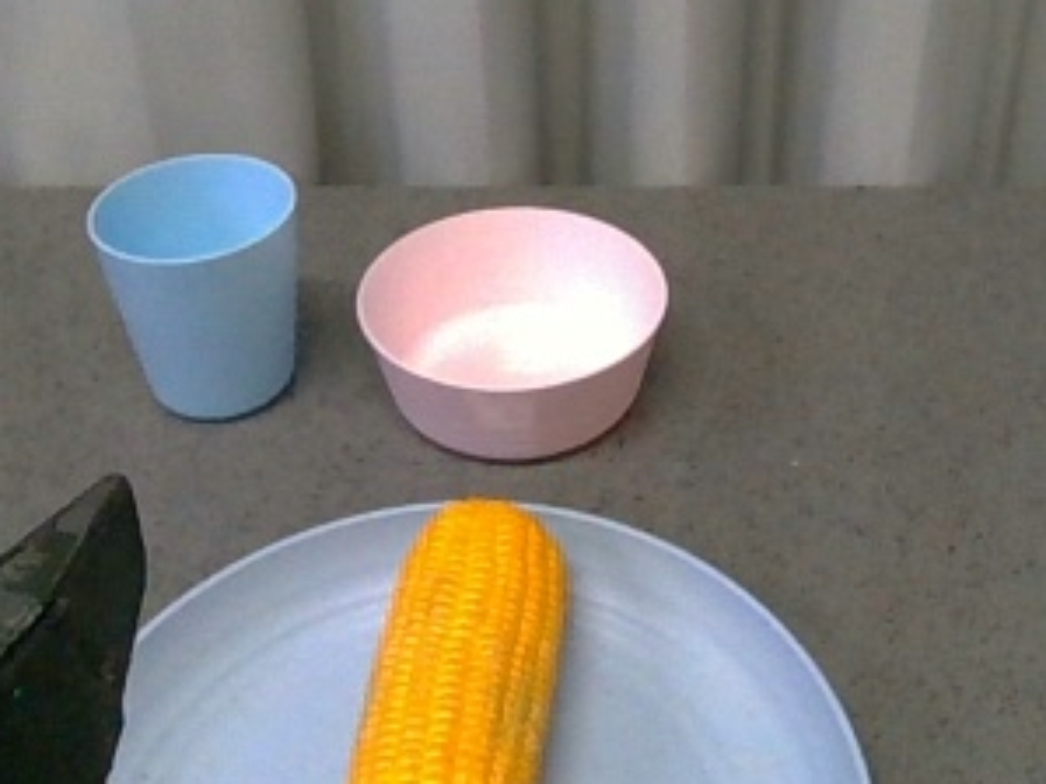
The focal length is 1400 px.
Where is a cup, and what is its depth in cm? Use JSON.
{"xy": [204, 278], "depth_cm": 50.0}
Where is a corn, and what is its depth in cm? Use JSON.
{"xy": [446, 768], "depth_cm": 35.1}
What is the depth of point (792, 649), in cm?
40.6
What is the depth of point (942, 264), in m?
0.641
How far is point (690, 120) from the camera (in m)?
0.699
